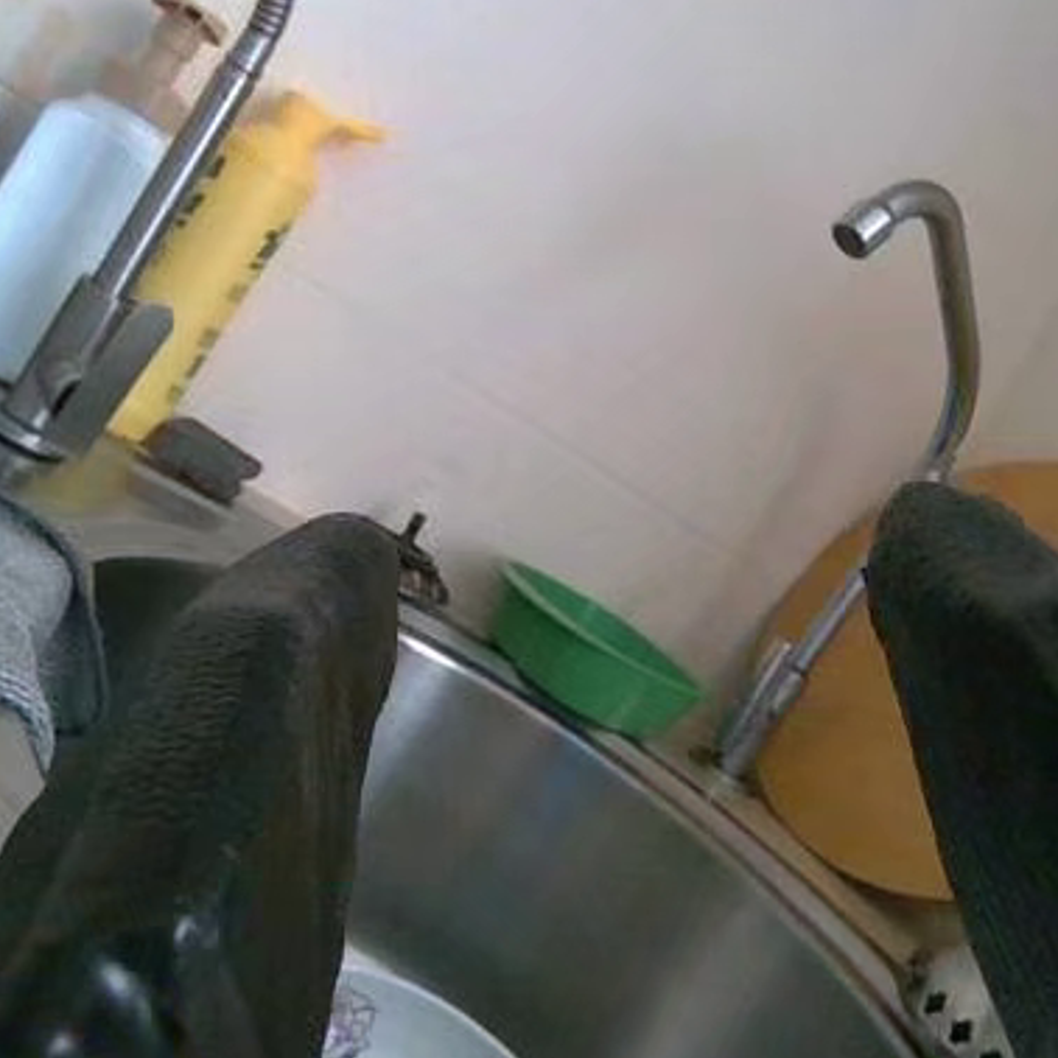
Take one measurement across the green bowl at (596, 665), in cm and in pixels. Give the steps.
Real size ≈ 11.5 cm
Edges: (503, 603), (675, 718)
Size in the image = sqrt((675 - 503)^2 + (718 - 603)^2) = 207 px
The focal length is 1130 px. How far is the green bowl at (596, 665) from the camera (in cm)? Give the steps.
Depth = focal length * real size / size in the image = 1130 * 11.5 / 207 = 62.8 cm
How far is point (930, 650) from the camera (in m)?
0.086
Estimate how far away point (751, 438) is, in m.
0.740
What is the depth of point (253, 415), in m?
0.609
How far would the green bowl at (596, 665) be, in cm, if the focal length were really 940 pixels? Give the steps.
Depth = focal length * real size / size in the image = 940 * 11.5 / 207 = 52.2 cm
